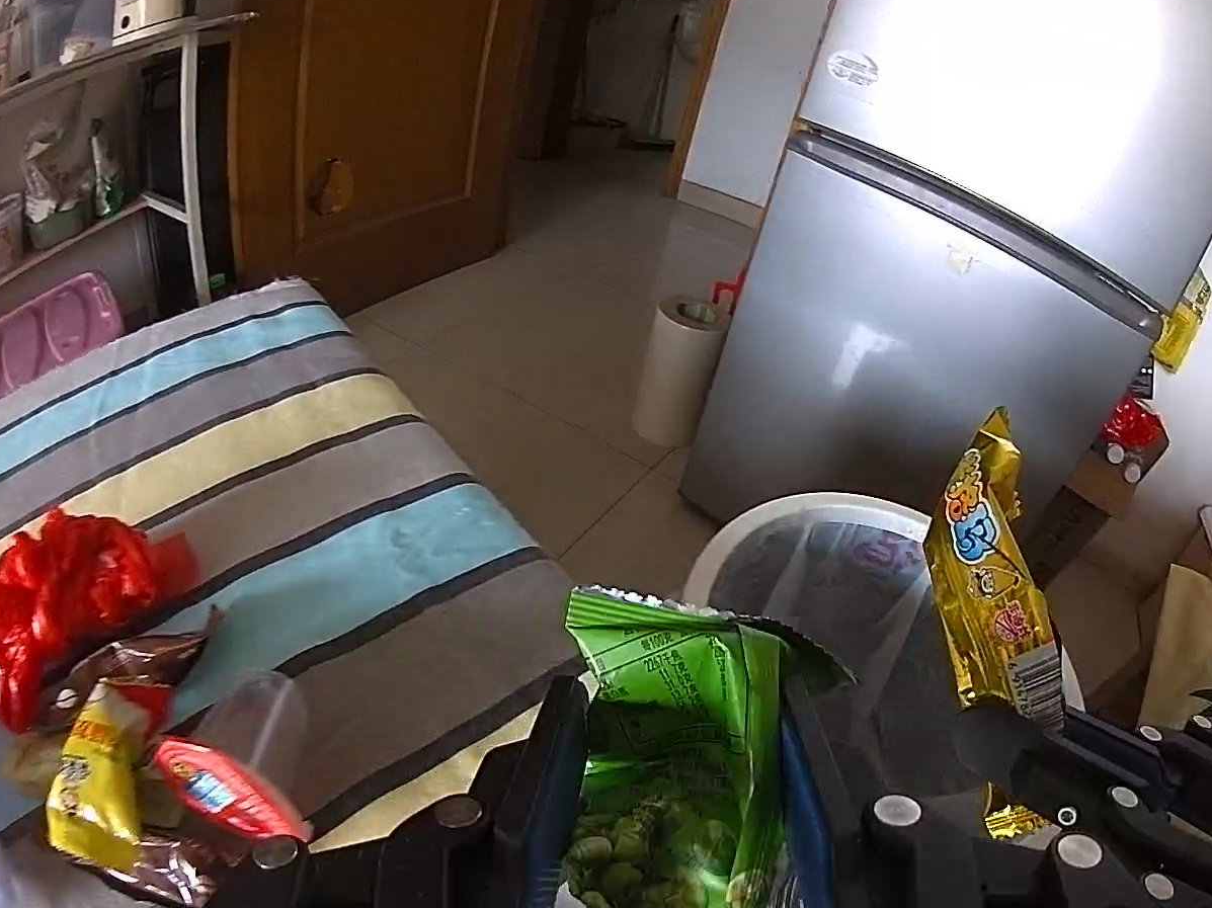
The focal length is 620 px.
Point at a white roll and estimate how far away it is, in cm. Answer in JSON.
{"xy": [684, 341], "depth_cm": 99.0}
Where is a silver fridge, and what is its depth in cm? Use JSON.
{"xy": [1050, 58], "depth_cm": 40.9}
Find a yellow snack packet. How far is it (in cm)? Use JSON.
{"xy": [988, 601], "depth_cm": 14.3}
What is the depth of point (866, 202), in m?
0.604
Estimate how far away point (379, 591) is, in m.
0.208
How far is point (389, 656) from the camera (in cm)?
19.2
